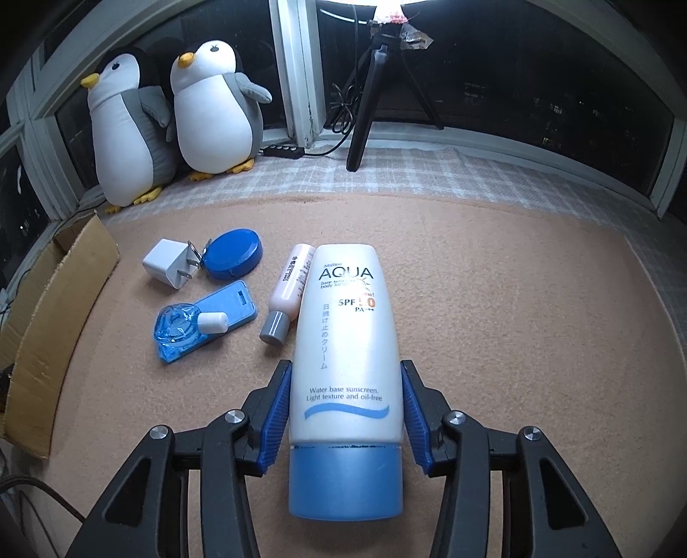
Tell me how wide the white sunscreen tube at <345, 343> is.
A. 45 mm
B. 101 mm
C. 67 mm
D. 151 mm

A

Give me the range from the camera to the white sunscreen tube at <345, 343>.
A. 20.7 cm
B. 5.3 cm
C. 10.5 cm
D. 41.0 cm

C

